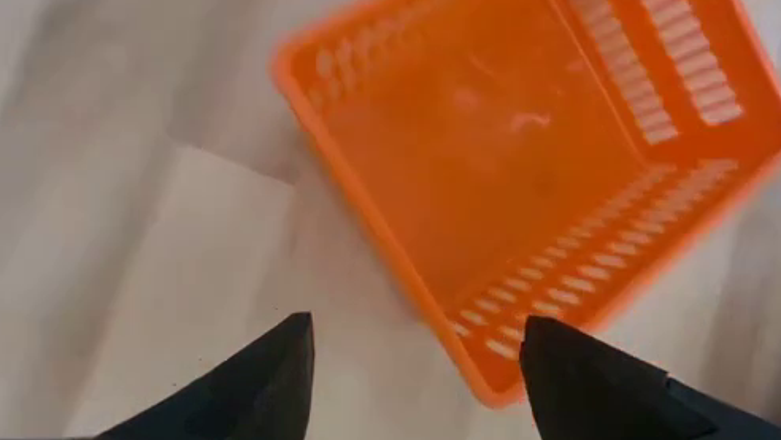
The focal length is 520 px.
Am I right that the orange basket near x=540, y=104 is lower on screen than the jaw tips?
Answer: No.
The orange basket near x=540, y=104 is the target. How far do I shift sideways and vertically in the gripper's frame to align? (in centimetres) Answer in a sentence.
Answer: It's 5.7 centimetres to the right and 3.4 centimetres up in the gripper's frame.
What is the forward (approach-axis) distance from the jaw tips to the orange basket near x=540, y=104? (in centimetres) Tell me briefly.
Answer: Approximately 12.5 centimetres.
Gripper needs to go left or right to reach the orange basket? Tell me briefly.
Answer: Right.
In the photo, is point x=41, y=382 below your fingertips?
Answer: Yes.
